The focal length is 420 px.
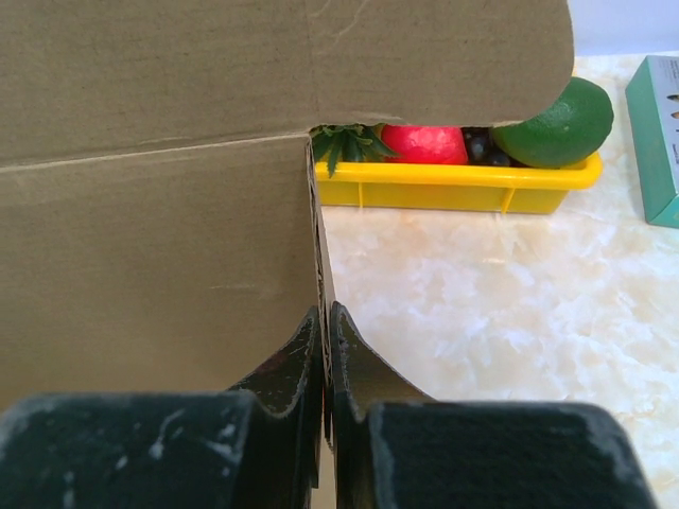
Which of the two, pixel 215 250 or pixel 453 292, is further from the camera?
pixel 453 292

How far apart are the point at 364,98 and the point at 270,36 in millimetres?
27

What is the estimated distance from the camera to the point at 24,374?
200 millimetres

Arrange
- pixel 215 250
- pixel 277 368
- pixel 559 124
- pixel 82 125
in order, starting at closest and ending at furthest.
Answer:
pixel 277 368 < pixel 82 125 < pixel 215 250 < pixel 559 124

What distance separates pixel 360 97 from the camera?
10.8 centimetres

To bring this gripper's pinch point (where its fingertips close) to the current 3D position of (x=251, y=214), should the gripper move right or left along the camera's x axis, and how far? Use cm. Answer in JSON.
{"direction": "left", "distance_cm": 2.7}

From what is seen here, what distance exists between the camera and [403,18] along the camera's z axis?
95 mm

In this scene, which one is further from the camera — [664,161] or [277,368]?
[664,161]

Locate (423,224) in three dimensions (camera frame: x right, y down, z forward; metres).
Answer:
(0.076, -0.030, 0.376)

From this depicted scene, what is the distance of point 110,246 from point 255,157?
2.68 inches

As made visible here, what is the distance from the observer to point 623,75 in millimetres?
461

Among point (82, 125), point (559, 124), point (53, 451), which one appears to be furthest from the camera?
point (559, 124)

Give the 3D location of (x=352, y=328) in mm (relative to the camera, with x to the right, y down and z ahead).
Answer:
(4, 20, 120)

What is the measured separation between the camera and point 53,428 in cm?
3.2

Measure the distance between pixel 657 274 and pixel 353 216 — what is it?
0.26m

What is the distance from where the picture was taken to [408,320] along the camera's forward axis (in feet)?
1.08

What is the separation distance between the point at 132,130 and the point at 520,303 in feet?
0.99

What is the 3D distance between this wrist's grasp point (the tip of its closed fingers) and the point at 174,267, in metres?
0.06

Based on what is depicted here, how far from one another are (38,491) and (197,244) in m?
0.13

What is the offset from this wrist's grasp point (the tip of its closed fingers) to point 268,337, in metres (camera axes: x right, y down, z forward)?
(-0.029, 0.017, 0.043)

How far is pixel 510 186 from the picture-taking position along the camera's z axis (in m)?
0.33

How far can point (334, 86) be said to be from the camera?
0.11 m

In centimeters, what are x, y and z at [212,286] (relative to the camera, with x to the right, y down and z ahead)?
(-5.1, 1.2, 16.8)

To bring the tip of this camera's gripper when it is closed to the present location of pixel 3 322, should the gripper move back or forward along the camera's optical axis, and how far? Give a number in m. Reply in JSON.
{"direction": "forward", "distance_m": 0.026}

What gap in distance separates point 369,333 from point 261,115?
23.6cm

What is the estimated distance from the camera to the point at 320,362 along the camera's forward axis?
0.10 meters

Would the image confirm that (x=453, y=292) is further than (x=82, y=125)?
Yes
